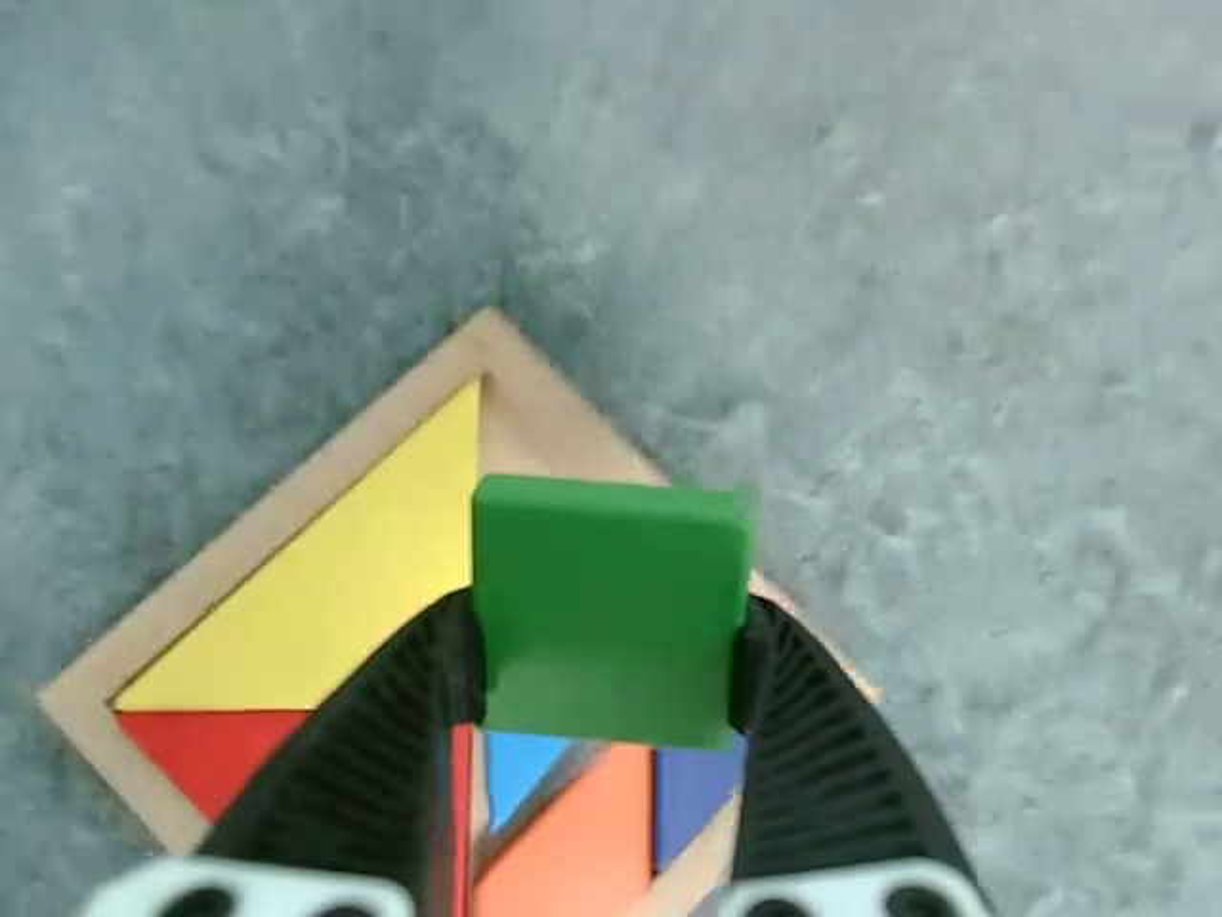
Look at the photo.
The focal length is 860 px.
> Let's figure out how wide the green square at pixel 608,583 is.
Approximately 4cm
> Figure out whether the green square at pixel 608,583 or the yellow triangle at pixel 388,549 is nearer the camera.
The green square
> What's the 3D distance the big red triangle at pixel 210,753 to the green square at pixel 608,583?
Approximately 10cm
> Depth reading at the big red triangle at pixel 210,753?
Approximately 17cm
